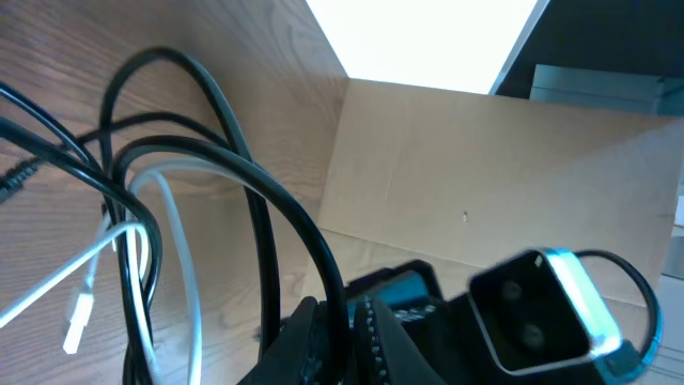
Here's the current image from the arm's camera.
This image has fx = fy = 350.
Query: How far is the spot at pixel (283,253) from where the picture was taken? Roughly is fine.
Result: approximately 0.74 metres
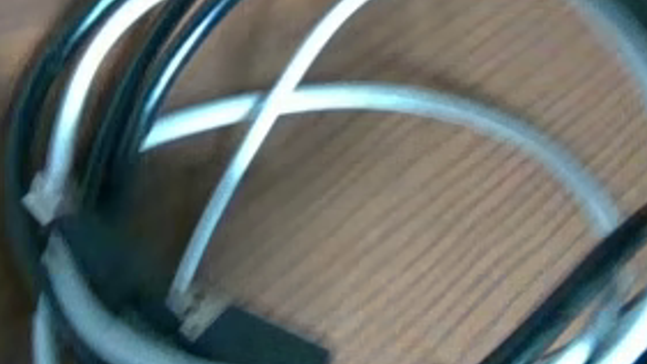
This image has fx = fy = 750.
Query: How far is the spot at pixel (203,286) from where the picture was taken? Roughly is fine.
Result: approximately 0.14 metres
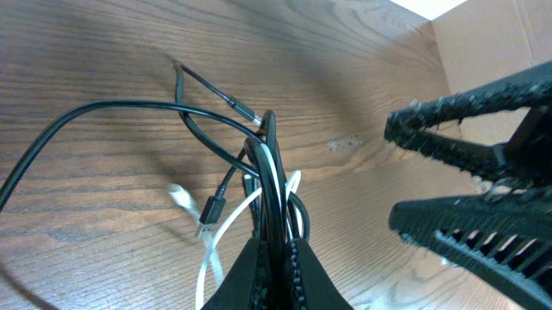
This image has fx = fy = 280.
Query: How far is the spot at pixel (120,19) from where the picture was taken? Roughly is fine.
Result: approximately 0.25 metres
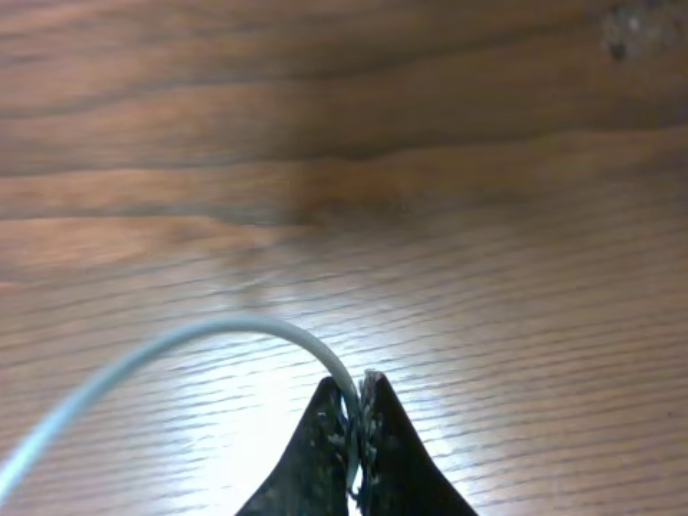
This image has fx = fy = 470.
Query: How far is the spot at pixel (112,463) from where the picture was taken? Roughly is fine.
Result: approximately 0.16 metres
